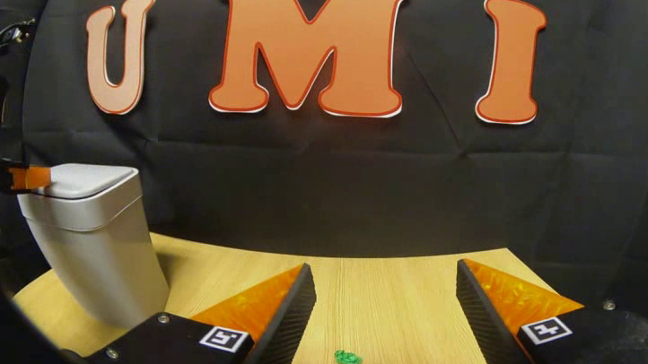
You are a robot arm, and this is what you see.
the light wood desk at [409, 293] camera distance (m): 0.631
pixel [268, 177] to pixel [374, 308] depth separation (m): 0.104
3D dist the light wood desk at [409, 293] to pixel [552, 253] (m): 0.615
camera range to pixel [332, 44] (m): 0.561
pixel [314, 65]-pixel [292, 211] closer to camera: pixel [314, 65]
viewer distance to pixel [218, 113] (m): 0.622
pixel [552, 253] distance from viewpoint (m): 0.767
